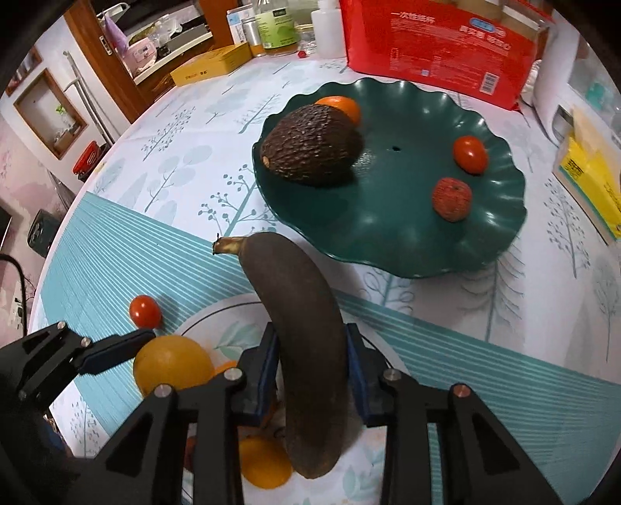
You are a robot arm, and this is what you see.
**Depth reading at the avocado seen at (311, 150) in inches? Format: JSON**
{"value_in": 5}

**Along the viewing direction, how far away is the dark green dish seen at (484, 241) in inches? Format: JSON**
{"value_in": 5}

**At what distance from the camera does the dark overripe banana seen at (303, 338) appear in inches? Format: JSON**
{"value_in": 4}

